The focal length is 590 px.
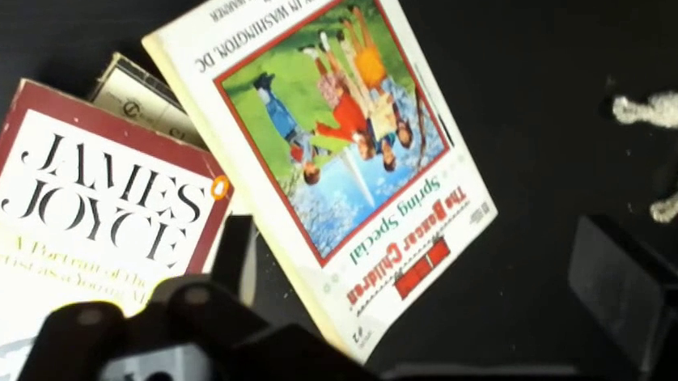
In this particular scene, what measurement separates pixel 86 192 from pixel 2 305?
59 mm

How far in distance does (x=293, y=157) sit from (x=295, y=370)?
19.9 centimetres

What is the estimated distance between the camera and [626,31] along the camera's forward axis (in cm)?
39.4

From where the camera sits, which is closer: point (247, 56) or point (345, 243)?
point (247, 56)

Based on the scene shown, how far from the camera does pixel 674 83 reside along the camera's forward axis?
0.419m

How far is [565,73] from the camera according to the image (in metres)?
0.382

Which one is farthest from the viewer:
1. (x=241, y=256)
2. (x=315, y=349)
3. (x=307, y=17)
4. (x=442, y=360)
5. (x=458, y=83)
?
(x=442, y=360)

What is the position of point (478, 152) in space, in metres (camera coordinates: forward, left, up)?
(0.368, -0.084, 0.023)

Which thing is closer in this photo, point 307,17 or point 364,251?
point 307,17

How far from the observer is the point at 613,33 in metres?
0.390

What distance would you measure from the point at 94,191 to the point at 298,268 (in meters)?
0.102

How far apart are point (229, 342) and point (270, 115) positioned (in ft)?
0.617

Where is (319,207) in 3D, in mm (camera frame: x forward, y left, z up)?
(293, 10, -8)

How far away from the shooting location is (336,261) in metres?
0.303

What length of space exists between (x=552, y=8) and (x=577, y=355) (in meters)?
0.239

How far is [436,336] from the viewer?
38.3cm

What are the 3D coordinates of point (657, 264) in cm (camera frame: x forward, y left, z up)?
(13.4, -6.8, -1.6)

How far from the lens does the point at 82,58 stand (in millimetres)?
270

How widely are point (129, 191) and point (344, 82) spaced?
11.7cm

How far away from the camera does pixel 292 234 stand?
28.4 cm

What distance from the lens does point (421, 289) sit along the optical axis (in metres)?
0.344

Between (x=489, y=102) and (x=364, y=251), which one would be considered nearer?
(x=364, y=251)

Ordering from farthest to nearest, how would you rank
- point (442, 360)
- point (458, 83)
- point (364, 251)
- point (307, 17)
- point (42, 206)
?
1. point (442, 360)
2. point (458, 83)
3. point (364, 251)
4. point (307, 17)
5. point (42, 206)
